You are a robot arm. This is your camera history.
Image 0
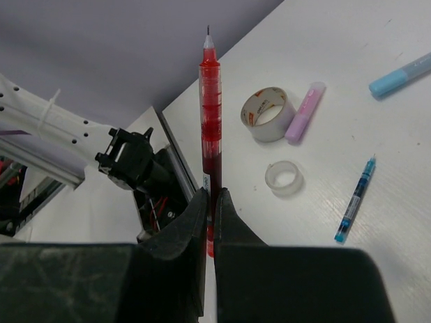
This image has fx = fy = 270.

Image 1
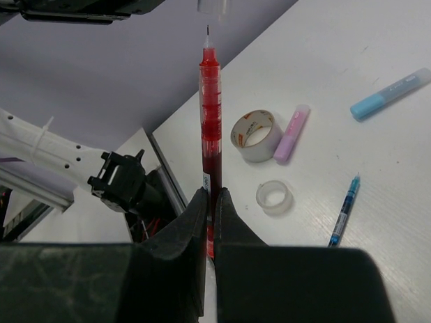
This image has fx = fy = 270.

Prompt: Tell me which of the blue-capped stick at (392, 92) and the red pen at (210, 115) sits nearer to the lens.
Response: red pen

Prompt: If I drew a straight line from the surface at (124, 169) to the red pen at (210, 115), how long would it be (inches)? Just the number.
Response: 14.4

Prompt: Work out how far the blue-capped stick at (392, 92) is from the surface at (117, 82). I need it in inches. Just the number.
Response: 23.2

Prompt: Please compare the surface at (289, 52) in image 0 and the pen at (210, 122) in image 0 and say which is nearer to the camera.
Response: pen at (210, 122) in image 0

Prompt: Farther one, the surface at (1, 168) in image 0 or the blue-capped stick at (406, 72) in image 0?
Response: surface at (1, 168) in image 0

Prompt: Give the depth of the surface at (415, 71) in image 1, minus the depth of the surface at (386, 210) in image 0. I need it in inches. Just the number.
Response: 3.8

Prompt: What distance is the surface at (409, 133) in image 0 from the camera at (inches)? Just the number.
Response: 13.1

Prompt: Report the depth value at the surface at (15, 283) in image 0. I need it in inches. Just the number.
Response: 1.3

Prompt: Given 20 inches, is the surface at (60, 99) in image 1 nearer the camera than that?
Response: Nope

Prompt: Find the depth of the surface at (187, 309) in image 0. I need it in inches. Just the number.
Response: 2.6

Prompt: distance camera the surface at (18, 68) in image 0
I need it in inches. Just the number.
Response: 23.6

